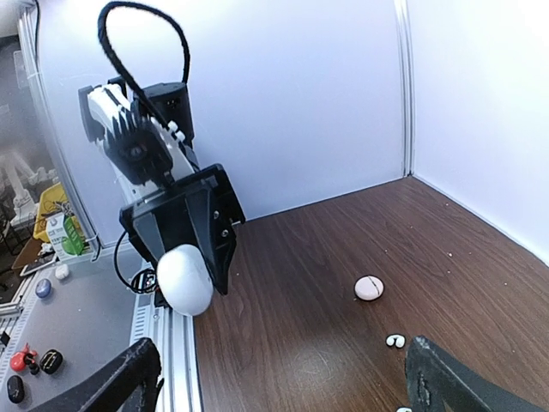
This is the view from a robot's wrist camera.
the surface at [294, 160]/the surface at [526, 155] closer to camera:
The surface at [526, 155]
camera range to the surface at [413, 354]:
3 inches
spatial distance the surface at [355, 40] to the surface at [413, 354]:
32 inches
